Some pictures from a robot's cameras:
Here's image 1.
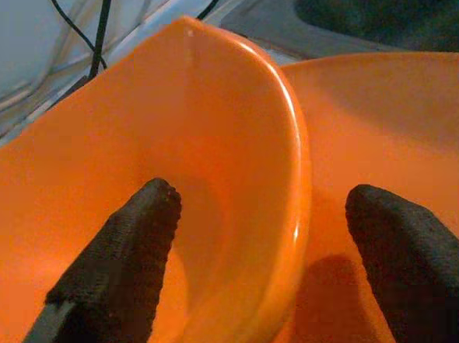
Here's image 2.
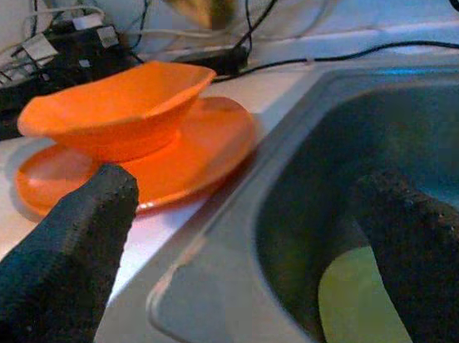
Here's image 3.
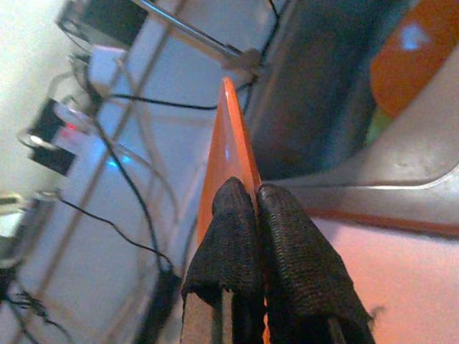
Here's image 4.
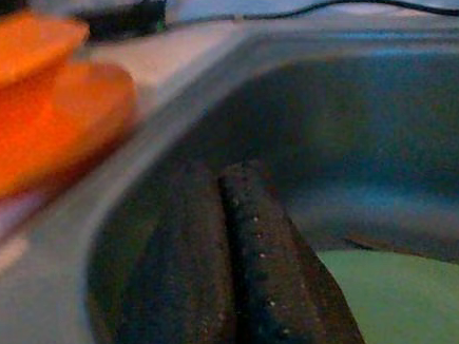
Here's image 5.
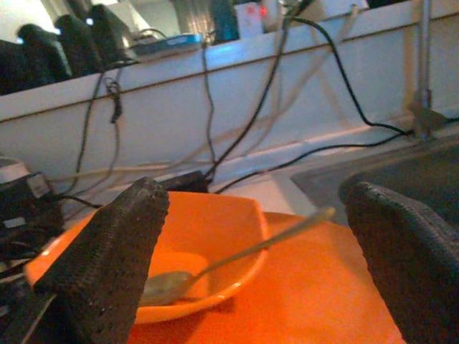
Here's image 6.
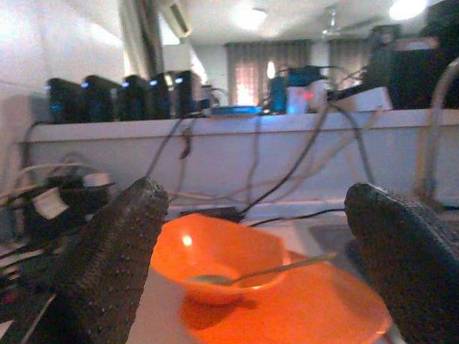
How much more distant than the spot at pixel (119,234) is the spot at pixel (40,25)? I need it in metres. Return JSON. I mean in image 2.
{"estimate_m": 0.612}
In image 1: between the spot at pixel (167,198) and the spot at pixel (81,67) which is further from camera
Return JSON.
{"estimate": "spot at pixel (81,67)"}
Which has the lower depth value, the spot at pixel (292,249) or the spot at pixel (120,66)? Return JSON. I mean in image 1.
{"estimate": "spot at pixel (292,249)"}
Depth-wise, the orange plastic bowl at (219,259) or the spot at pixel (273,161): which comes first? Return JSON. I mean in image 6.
{"estimate": "orange plastic bowl at (219,259)"}
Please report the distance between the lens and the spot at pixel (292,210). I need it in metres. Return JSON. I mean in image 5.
{"estimate_m": 0.402}
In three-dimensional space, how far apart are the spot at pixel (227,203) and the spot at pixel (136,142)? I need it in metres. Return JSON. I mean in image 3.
{"estimate_m": 0.475}
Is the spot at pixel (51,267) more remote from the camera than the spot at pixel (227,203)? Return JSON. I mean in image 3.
{"estimate": true}
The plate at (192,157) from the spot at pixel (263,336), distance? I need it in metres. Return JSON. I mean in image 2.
{"estimate_m": 0.179}
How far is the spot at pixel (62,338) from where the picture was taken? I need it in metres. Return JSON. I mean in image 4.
{"estimate_m": 0.160}
